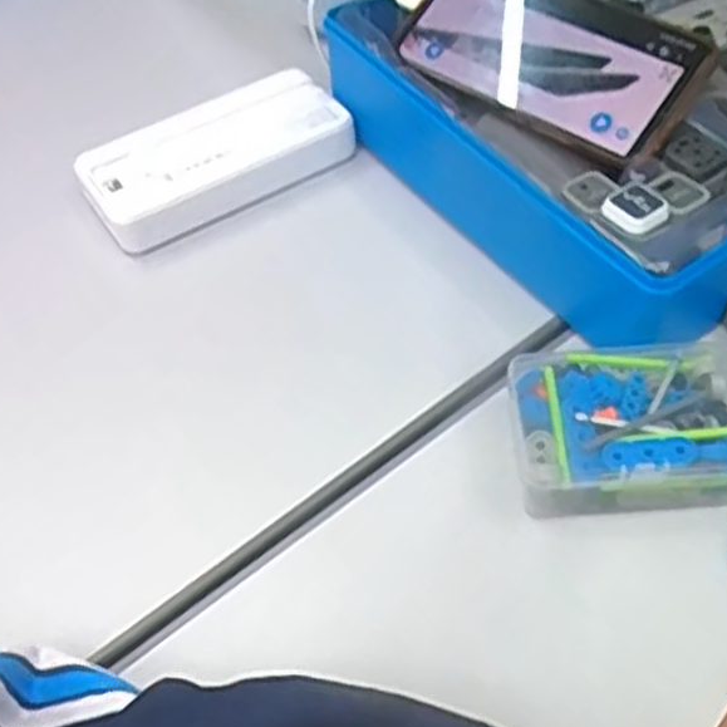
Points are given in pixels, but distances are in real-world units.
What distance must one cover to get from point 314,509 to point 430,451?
58 mm

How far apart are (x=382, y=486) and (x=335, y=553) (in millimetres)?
36

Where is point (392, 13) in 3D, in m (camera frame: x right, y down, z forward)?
(0.016, -0.194, 0.514)

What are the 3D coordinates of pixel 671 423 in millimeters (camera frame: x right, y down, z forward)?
(126, 25, 376)

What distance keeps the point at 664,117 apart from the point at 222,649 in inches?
12.15

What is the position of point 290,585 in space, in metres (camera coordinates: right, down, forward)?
(-0.030, 0.092, 0.386)

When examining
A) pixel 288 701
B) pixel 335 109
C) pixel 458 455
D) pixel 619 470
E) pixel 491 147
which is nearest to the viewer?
pixel 288 701

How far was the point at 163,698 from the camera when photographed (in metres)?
0.30

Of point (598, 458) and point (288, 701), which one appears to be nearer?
point (288, 701)

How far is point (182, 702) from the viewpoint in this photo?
0.30 metres

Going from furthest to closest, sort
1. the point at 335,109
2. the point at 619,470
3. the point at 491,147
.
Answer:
the point at 335,109
the point at 491,147
the point at 619,470

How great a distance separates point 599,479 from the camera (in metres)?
0.37

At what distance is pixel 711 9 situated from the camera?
1.653ft

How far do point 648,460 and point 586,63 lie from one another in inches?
8.21

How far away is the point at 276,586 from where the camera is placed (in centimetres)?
38.5

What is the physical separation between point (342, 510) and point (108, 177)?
9.03 inches

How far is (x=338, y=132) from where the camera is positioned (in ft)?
1.72

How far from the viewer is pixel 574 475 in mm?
369

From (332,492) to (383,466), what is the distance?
0.03 meters

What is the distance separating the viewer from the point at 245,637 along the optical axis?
14.72 inches

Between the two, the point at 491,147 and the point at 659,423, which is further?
the point at 491,147

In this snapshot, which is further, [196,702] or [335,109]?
[335,109]

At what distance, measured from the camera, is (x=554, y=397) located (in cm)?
38.8
